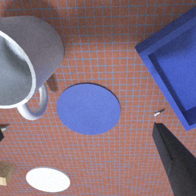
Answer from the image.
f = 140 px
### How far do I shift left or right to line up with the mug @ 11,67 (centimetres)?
It's 10.1 cm to the left.

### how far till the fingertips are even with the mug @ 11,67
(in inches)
About 3.8 in, forward only.

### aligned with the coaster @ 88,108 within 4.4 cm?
no

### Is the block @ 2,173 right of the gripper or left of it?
That's left.

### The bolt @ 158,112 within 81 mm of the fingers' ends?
no

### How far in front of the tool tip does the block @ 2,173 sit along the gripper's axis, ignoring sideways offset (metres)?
Around 0.106 m to go.

